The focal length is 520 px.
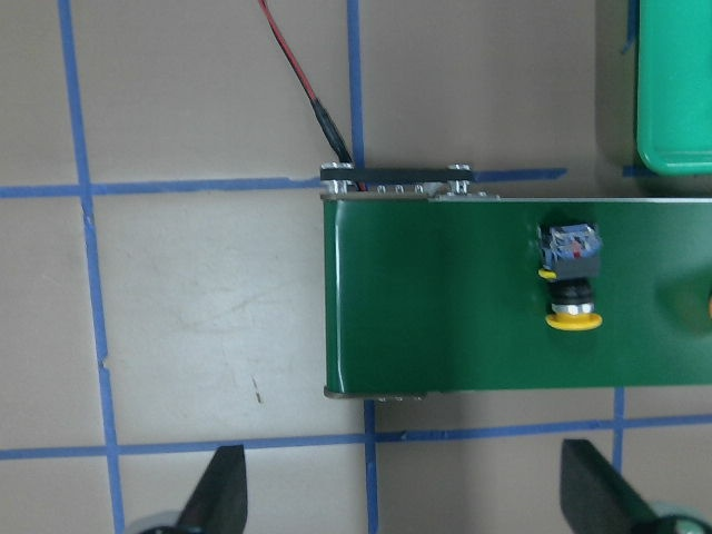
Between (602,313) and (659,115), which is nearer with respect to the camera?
(602,313)

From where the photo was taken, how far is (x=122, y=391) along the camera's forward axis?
1.531ft

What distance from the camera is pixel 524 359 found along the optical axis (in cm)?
40.1

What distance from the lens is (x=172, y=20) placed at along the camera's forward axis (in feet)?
1.41

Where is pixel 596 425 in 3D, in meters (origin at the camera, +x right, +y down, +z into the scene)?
(0.225, 0.148, 0.487)

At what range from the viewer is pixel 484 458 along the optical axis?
488mm

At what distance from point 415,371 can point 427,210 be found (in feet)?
0.40

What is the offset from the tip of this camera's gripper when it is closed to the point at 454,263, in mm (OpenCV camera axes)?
(60, -62, 232)

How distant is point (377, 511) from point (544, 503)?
161mm

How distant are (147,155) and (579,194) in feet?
1.24

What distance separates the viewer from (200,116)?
1.443 ft

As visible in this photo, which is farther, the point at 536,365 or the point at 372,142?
the point at 372,142

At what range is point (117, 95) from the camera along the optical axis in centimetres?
43.5

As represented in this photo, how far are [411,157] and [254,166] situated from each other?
13.7 centimetres

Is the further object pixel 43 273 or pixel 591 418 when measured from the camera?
pixel 591 418

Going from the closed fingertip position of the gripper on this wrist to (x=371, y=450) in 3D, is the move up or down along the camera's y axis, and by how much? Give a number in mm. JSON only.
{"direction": "down", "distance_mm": 112}

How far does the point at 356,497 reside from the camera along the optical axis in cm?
48.8

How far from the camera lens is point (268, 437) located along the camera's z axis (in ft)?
1.57

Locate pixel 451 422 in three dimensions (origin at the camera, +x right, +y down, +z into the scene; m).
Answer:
(0.086, 0.143, 0.482)

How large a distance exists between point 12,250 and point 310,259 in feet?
0.85

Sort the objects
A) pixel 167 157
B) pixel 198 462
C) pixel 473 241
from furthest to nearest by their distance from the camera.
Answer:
pixel 198 462
pixel 167 157
pixel 473 241

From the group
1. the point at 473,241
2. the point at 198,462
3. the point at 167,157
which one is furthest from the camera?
the point at 198,462

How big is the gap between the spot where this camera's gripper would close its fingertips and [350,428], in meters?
0.33

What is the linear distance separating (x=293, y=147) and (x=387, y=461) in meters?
0.30

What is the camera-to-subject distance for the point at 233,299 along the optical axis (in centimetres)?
46.1

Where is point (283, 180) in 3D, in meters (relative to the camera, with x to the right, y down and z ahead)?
(-0.066, -0.077, 0.449)

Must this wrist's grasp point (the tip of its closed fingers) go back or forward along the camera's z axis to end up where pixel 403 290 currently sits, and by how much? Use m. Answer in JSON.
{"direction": "forward", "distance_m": 0.232}
